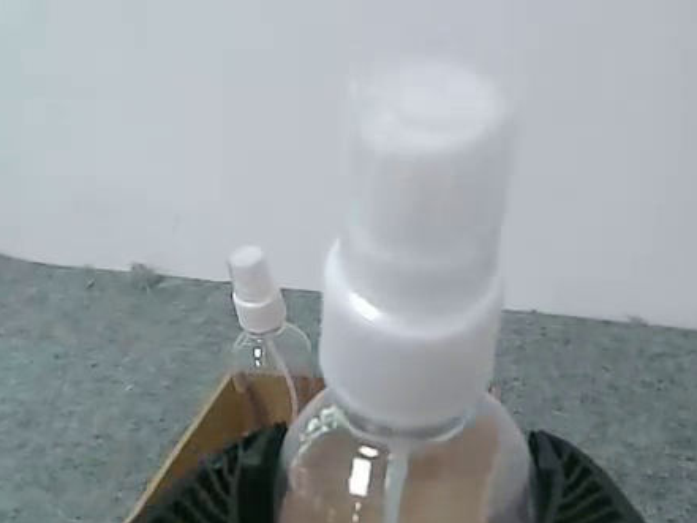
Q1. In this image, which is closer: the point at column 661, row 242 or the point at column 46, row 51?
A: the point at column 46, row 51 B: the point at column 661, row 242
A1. B

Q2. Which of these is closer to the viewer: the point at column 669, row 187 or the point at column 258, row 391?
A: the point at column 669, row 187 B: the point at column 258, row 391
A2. B

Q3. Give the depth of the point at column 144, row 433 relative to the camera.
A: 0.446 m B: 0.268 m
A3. A

